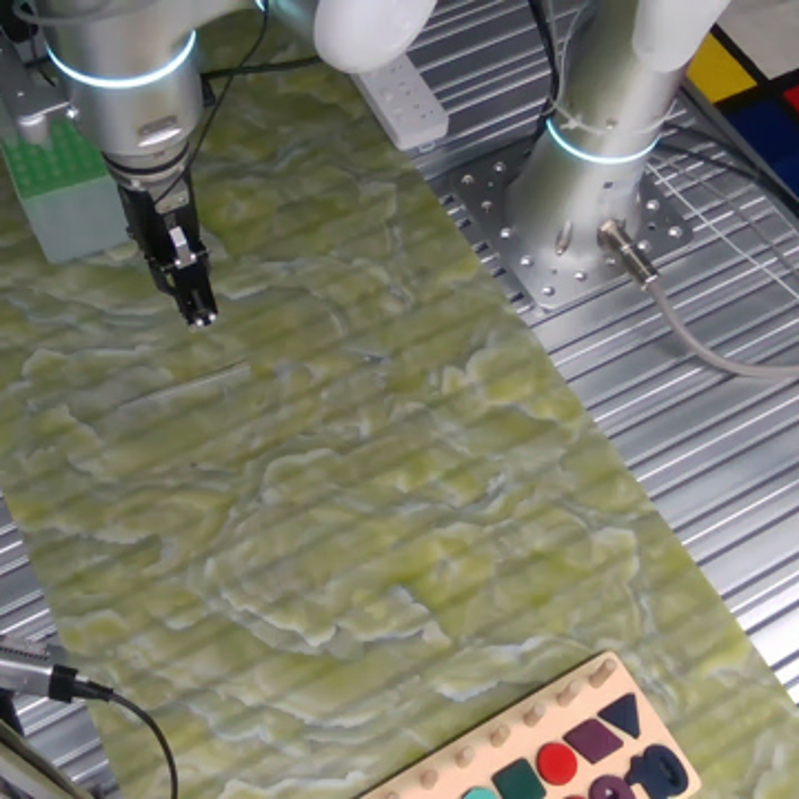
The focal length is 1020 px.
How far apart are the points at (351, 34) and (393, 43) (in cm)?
4.1
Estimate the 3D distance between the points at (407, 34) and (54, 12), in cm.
22.2
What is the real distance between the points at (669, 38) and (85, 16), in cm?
54.8
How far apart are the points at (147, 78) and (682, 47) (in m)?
0.530
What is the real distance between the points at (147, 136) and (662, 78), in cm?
52.7
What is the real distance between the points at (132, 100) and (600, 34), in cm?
49.1
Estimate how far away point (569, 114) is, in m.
1.051
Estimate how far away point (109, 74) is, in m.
0.671
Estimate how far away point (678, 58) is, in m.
0.964
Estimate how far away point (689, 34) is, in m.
0.933
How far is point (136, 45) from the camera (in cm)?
65.4
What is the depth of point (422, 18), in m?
0.657
